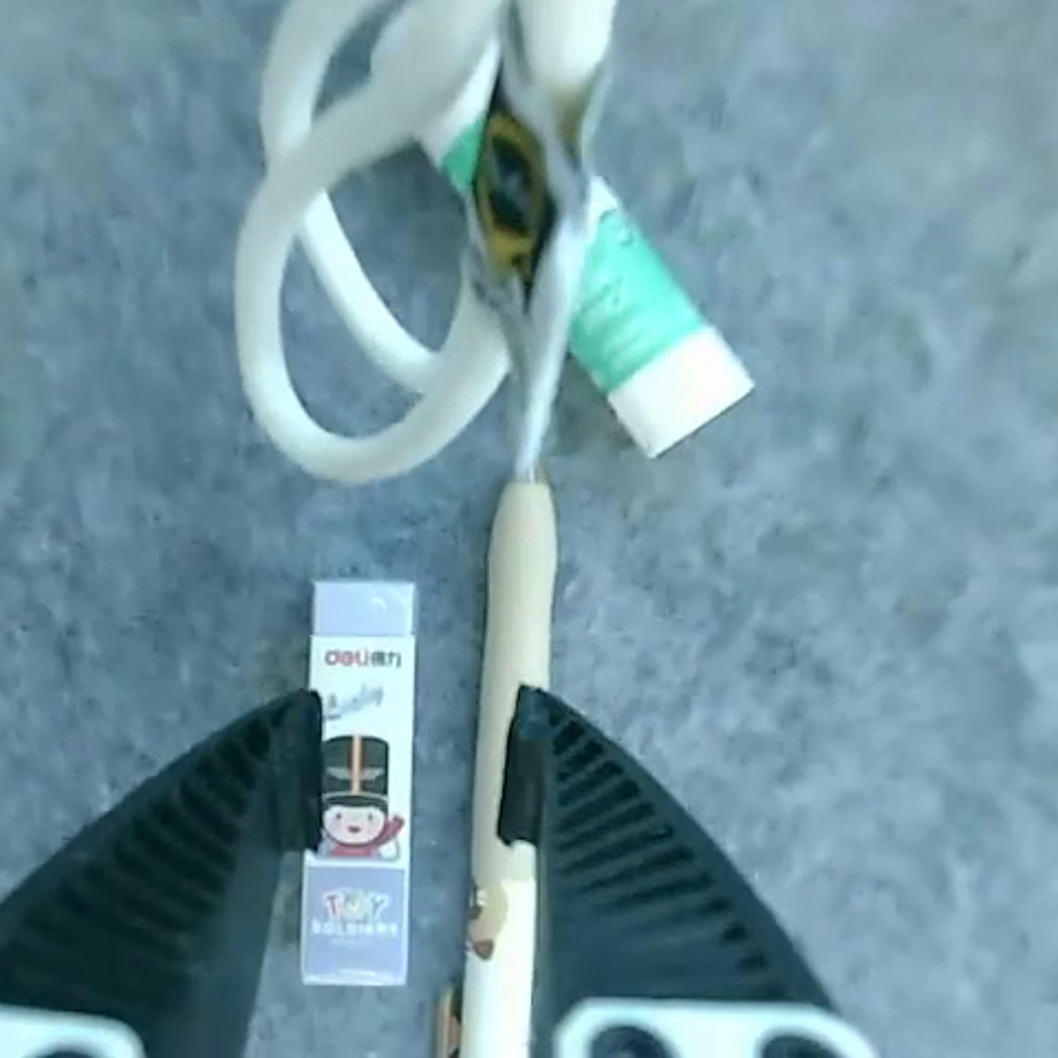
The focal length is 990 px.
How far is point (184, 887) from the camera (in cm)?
9.2
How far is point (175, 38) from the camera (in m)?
0.178
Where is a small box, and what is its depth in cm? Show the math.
Pixel: (362, 618)
Opposite edges: (354, 985), (362, 584)
Apparent size = sqrt((362 - 354)**2 + (985 - 584)**2) = 401 px
True size ~ 6.0 cm
Depth = focal length * true size / apparent size = 990 * 6.0 / 401 = 14.8 cm
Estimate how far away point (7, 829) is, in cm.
16.2
